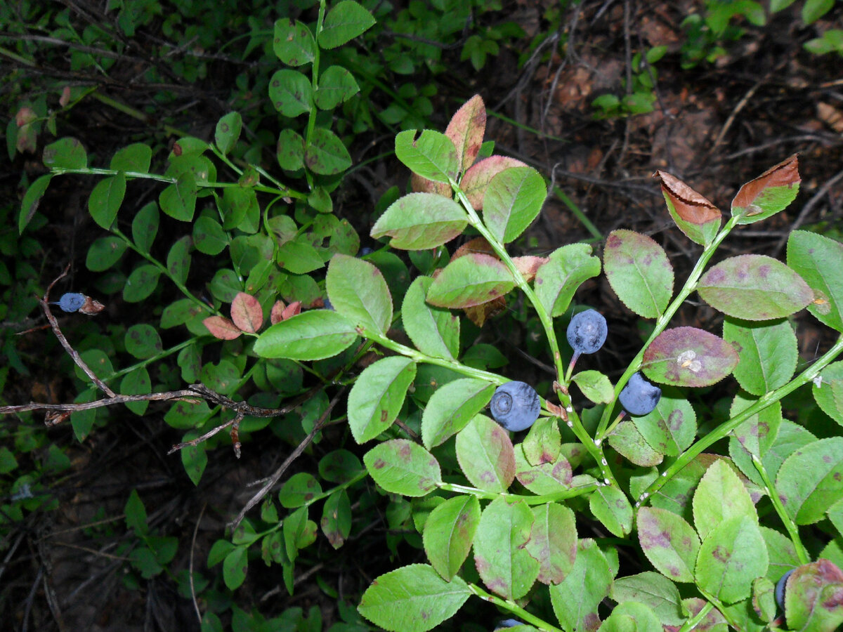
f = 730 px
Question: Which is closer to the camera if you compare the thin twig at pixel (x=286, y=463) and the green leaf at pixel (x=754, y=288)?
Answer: The green leaf.

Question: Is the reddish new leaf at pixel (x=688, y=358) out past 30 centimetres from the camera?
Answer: No.

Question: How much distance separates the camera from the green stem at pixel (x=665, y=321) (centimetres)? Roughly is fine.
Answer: 12 centimetres.

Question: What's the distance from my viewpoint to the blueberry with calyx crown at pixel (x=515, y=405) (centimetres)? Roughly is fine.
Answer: 12 centimetres.

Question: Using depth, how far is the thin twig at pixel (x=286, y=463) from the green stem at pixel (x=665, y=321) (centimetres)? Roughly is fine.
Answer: 8 centimetres.

